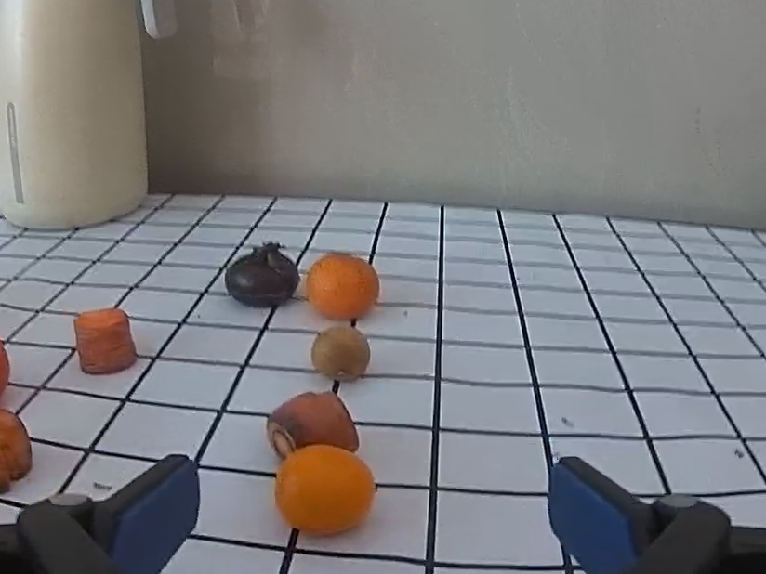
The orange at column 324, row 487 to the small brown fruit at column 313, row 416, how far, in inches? 1.5in
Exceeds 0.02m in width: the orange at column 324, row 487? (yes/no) Yes
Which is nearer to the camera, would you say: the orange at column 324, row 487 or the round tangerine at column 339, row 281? The orange
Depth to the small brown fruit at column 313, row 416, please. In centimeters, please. 25.7cm
